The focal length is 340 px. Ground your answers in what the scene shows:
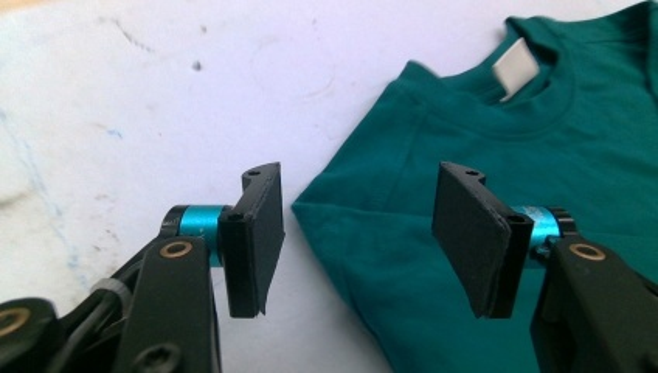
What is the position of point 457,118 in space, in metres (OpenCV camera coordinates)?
(0.070, -0.037, 0.184)

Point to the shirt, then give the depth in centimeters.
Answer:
(497,179), 16.8 centimeters

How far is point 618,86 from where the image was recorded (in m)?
0.222

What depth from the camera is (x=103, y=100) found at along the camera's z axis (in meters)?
0.169

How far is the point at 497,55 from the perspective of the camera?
22.1 cm

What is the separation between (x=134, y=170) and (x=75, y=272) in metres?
0.048

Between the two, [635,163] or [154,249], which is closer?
[154,249]

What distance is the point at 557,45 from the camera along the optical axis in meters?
0.234

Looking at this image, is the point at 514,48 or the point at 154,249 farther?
the point at 514,48

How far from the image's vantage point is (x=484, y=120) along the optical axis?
18.7cm

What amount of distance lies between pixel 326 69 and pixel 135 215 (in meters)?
0.129

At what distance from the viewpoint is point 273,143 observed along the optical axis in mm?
169

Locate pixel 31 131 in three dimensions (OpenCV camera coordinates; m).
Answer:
(-0.138, -0.026, 0.155)

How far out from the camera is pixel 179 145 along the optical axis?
0.161 metres

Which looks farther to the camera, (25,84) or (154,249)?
(25,84)

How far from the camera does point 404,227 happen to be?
5.79 inches

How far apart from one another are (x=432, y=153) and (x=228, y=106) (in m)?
0.108

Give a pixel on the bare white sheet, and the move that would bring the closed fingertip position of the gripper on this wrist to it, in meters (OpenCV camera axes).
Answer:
(132, 100), offset (-0.110, -0.052, 0.058)

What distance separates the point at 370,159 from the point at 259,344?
0.306ft
